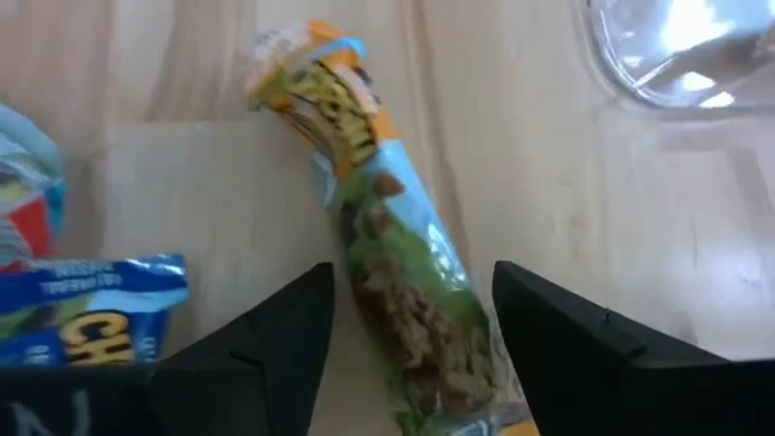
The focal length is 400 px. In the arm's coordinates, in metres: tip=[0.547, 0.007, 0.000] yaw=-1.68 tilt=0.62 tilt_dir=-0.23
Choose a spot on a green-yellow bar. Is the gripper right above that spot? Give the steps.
Green-yellow bar: pixel (394, 259)
Going straight down, the gripper lands at: (423, 283)
Gap right in the picture ≈ -0.010 m
Gap up in the picture ≈ 0.004 m
Picture right, in the arm's axes = (cos(yaw), sin(yaw)) = (cos(-1.68), sin(-1.68)) = (-0.109, -0.994)
Picture up, in the arm's axes = (-sin(yaw), cos(yaw)) = (0.994, -0.109)
Move = gap right × picture right + gap up × picture up = -0.010 × (-0.109, -0.994) + 0.004 × (0.994, -0.109) = (0.005, 0.010) m
New position = tip + move = (0.547, 0.007) + (0.005, 0.010) = (0.552, 0.017) m
Distance to move = √(0.005² + 0.010²) = 0.011 m
Lined up (within 0.02 m)? 0.011 < 0.02, so yes
